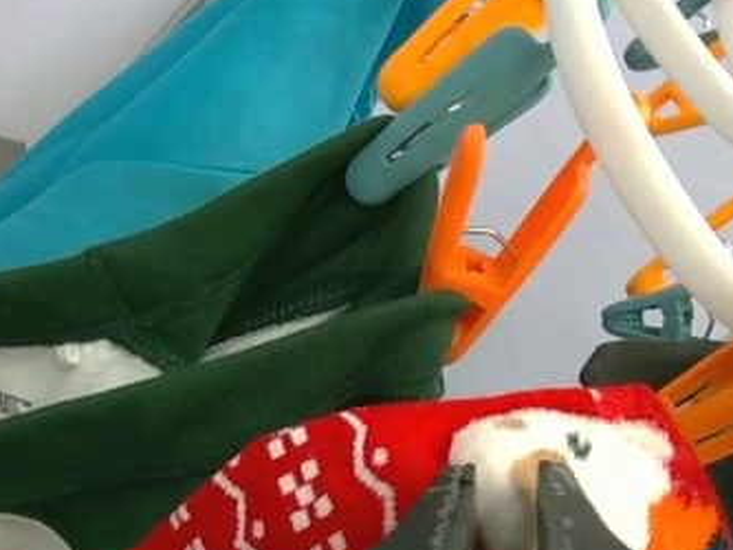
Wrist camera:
Give a pixel on a red snowflake-dotted sock, and its distance along the optical axis in cm. (Use "NOT_FOUND" if it's out of view.)
Answer:
(311, 504), 14 centimeters
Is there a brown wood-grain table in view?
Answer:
No.
is the point at (716, 425) nearer to camera compared to the point at (610, 546)
Answer:
No.
